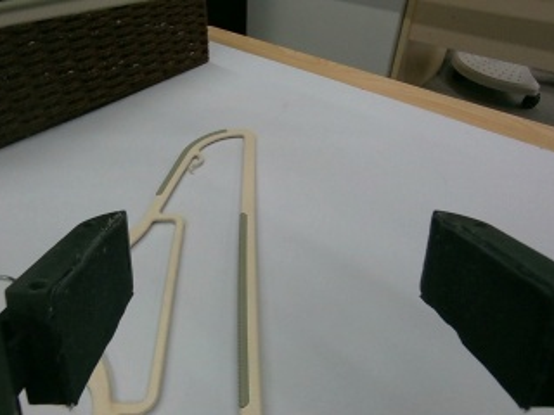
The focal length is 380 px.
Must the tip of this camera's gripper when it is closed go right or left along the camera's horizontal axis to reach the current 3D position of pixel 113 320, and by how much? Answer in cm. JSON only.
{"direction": "left", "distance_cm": 3.6}

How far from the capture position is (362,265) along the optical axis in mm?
277

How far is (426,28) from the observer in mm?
1391

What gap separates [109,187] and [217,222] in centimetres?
11.1

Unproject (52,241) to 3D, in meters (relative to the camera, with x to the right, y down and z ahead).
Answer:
(-0.177, 0.027, 0.281)

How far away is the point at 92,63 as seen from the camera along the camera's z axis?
1.319 ft

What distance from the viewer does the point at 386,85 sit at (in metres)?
0.534

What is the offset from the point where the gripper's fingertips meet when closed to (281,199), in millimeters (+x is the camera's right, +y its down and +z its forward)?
(4, -13, 214)

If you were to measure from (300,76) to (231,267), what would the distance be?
1.077 ft

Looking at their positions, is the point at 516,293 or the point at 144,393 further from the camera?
the point at 144,393

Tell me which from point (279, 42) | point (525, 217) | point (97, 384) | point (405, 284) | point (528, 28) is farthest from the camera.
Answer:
point (279, 42)

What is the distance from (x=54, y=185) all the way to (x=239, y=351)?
9.38 inches

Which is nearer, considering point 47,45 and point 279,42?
point 47,45

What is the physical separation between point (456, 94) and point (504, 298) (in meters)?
1.910

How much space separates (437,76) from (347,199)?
1.808 metres

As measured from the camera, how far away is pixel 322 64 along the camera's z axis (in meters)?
0.585

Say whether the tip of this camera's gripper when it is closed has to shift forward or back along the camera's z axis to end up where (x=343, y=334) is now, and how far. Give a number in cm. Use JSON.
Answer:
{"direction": "forward", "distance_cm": 12.4}

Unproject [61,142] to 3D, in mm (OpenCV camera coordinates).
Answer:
(-231, -70, 383)

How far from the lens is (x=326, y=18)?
1.520 m

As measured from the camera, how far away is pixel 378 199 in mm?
330

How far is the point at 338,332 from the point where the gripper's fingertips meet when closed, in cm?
14.9

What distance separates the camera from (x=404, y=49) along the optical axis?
1.451 m

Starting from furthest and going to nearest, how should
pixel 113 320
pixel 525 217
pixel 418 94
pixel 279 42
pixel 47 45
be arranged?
pixel 279 42, pixel 418 94, pixel 47 45, pixel 525 217, pixel 113 320

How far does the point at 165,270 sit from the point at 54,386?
207 millimetres

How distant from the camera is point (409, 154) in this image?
0.379 metres

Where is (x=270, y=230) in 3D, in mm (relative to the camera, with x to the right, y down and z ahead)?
(-5, 18, 299)

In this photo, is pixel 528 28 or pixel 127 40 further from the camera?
pixel 528 28
